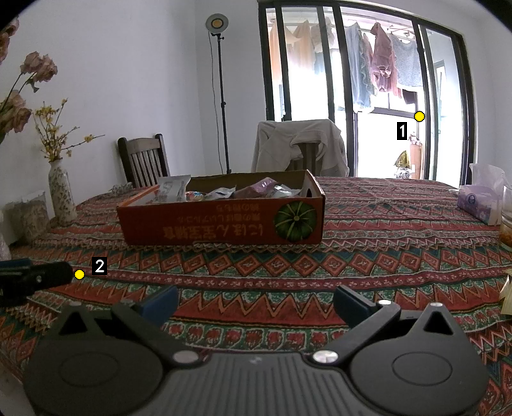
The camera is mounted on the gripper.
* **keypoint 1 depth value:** 294.0 cm
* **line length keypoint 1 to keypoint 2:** 444.3 cm
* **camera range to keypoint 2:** 28.4 cm
